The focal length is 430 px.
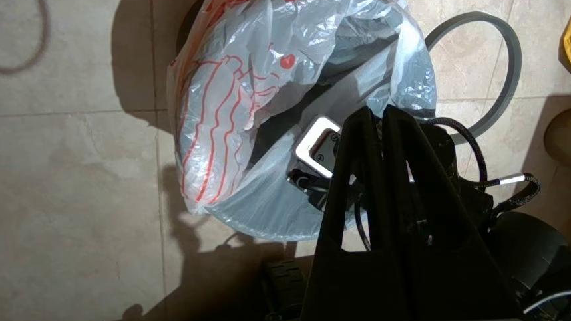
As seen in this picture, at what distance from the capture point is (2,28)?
535 millimetres

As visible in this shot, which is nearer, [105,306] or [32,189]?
[32,189]

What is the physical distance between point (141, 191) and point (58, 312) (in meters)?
0.244

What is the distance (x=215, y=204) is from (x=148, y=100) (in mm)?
294

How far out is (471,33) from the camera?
723mm

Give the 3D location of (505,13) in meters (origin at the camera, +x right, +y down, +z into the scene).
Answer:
(0.396, -0.266, 0.723)

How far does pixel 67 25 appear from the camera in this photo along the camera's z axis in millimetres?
550

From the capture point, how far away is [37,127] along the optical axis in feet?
1.956

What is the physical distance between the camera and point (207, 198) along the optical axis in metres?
0.379

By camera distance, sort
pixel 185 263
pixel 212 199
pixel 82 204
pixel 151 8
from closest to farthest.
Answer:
pixel 212 199
pixel 151 8
pixel 82 204
pixel 185 263

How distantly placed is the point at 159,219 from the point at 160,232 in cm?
2.4

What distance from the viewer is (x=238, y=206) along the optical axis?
397 mm

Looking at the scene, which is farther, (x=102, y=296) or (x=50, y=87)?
(x=102, y=296)

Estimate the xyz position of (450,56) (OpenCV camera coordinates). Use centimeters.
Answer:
(29.3, -18.5, 73.2)

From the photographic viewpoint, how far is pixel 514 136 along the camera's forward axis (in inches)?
34.56

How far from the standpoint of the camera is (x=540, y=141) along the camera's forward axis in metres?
0.913

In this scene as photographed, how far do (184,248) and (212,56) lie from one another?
0.484 m
